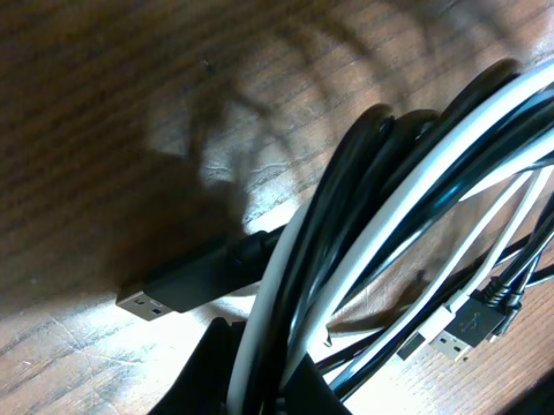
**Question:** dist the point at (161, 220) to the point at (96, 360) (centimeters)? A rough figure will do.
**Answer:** 5

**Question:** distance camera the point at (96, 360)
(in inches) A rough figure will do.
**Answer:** 4

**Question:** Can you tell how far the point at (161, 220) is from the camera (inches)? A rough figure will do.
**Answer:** 4

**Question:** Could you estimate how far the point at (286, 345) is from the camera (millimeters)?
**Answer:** 70

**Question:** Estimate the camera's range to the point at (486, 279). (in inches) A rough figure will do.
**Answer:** 6

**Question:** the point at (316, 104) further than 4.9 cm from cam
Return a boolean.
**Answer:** True

